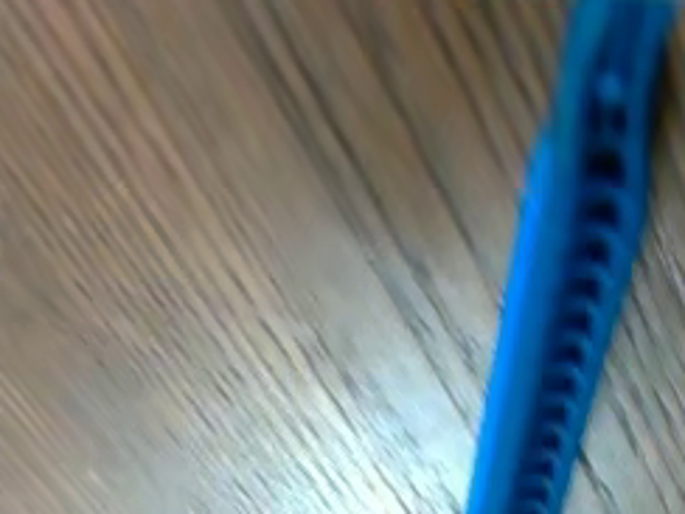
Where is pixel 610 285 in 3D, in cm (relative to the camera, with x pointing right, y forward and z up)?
(3.0, 9.8, -0.3)

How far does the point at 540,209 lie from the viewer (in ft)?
0.318

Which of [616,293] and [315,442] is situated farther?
[315,442]

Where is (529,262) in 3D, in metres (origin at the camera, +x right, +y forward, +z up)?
(0.021, 0.100, -0.001)

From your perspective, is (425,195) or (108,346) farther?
(108,346)

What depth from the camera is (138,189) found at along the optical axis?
117 mm

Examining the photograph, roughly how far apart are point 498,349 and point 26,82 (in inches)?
2.42

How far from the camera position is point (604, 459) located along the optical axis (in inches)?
4.57

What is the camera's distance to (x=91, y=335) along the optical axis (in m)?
0.133

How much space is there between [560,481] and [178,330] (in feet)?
0.178

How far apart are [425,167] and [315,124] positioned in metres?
0.013

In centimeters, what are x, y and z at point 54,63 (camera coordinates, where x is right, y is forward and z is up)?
(-3.1, 11.2, 2.1)

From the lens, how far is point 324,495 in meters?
0.136

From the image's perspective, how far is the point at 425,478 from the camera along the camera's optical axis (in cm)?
12.8

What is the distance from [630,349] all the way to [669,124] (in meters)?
0.029

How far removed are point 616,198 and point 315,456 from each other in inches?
2.41

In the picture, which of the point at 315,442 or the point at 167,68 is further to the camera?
the point at 315,442

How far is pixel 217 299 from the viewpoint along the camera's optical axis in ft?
0.402

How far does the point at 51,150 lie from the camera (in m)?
0.118

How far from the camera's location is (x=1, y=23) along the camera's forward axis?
0.111 meters
